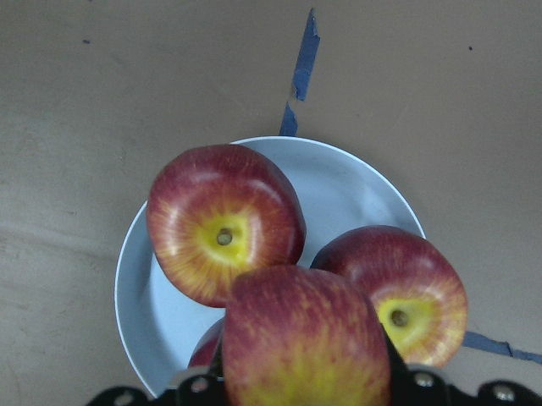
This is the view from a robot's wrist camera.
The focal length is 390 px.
The picture puts the point at (191, 63) at a depth of 23.0 cm.
From the viewpoint of this photo, the point at (226, 13) is 22.8 cm away.
The estimated depth of the point at (19, 92) from the camera is 22.9 cm.
The camera's distance to the point at (174, 52) comes out to 22.9 cm.
The z-distance from the camera to the point at (166, 74) is 23.0 cm.
Measured from the camera, the point at (80, 161) is 23.3 cm away.
